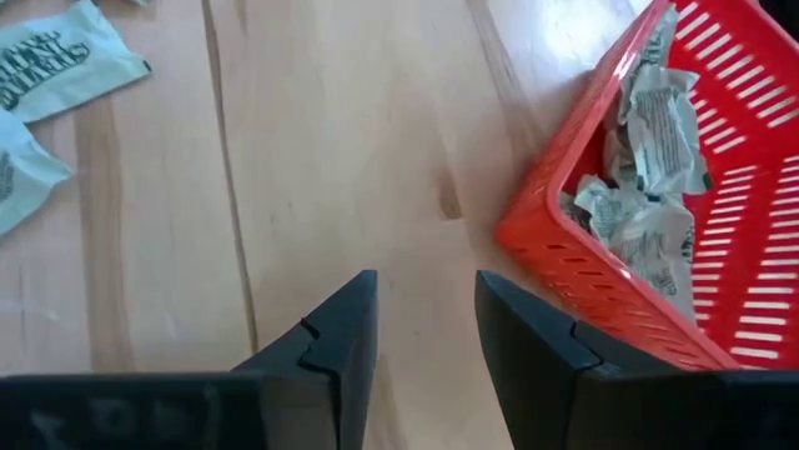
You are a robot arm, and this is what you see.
Query: Do we move right or left to line up with the packet at (68, 61)? Reply in plain English.
Result: Hmm, left.
Query: Looking at this frame, should the TCP go left to align with the red basket at (733, 45)?
Result: No.
Query: How far does the arm still need to advance before the fingertips are even with the red basket at (733, 45)? Reply in plain English.
Result: 10.2 centimeters.
Query: How much reach is still needed along the approach axis to get level with the packet at (68, 61)? Reply in plain English.
Result: Looks like 4.3 centimeters.
